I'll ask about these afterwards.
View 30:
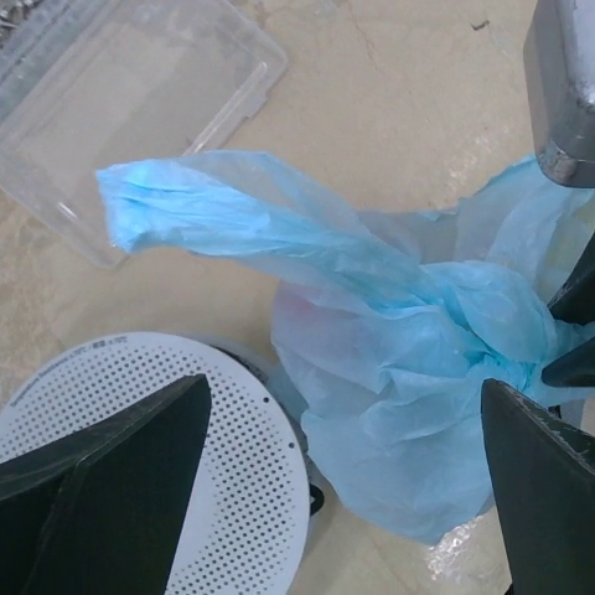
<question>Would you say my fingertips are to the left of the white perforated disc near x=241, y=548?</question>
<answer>no</answer>
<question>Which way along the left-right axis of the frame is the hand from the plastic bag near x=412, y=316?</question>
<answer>left</answer>
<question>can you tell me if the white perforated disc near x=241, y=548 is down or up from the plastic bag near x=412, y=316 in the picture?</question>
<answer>down</answer>
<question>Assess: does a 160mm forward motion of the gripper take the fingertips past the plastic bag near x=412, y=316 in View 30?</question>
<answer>yes</answer>
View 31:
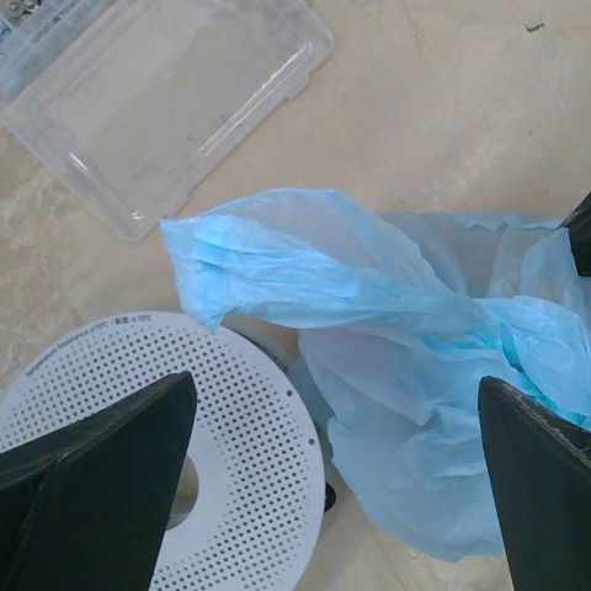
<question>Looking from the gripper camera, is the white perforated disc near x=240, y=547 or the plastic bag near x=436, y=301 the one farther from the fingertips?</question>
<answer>the white perforated disc</answer>
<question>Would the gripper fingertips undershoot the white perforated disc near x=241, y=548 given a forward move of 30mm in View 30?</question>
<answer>no</answer>
